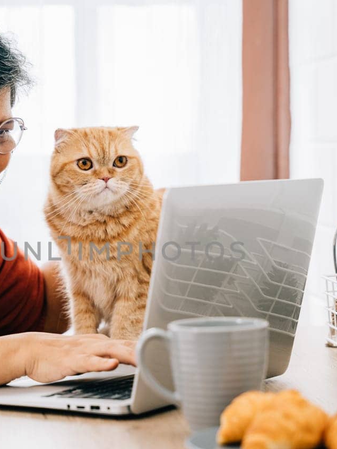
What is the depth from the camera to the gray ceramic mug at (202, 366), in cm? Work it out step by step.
Edges: (137, 366), (268, 366)
Actual size across the line of sight ≈ 13.4 cm
Apparent size = 268 - 137 = 131 px
Focal length ≈ 740 px
Distance = focal length * actual size / apparent size = 740 * 13.4 / 131 = 75.7 cm
